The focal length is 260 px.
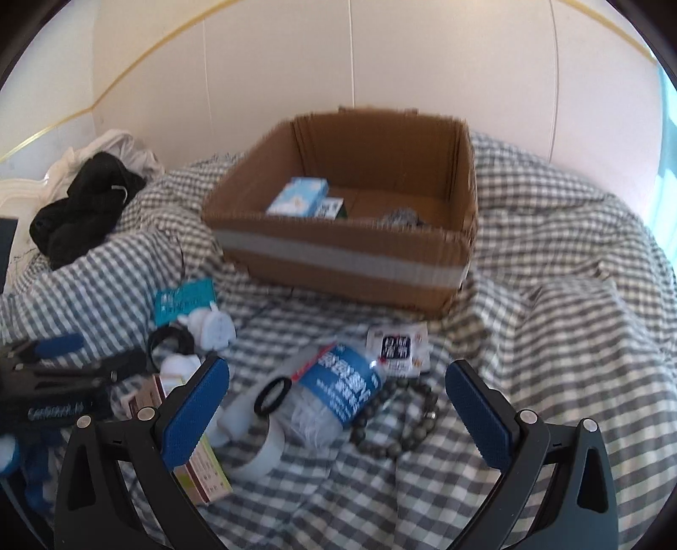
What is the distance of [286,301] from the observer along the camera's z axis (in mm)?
336

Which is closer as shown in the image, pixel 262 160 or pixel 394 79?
pixel 262 160

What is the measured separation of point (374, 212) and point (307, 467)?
35.4 centimetres

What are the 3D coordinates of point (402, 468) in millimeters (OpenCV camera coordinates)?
(48, 140, 156)

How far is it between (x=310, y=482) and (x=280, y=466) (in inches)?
1.13

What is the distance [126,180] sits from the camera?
0.534m

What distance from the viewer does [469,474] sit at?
0.128 m

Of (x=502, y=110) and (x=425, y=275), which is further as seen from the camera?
(x=502, y=110)

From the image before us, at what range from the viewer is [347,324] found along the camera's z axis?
29.2cm

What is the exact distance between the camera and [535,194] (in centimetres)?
28.9

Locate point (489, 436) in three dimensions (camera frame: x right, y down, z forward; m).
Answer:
(0.050, 0.051, 0.065)

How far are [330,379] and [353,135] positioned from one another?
335 mm

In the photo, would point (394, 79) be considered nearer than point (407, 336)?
No

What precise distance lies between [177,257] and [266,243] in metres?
0.239

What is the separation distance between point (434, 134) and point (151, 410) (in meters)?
0.392

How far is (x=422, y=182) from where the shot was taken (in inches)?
14.79

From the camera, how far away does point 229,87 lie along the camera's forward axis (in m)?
0.462

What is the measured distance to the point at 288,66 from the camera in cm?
39.9

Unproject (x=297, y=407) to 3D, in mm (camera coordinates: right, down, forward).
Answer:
(-29, 88, 169)

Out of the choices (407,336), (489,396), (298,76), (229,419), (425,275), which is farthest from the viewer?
(298,76)

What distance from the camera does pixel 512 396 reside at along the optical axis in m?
0.165

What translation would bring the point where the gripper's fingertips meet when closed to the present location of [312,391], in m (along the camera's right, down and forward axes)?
(-0.019, 0.041, 0.047)

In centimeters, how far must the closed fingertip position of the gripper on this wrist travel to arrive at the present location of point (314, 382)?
6.6

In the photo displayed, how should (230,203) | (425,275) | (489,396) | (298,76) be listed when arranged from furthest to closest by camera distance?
1. (298,76)
2. (230,203)
3. (425,275)
4. (489,396)

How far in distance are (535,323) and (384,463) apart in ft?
0.661

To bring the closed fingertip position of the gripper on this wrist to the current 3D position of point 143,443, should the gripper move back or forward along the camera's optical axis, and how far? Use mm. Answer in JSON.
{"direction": "back", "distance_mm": 82}

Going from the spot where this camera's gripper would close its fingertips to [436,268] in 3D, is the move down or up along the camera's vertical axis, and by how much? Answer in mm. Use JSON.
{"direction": "up", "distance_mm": 48}
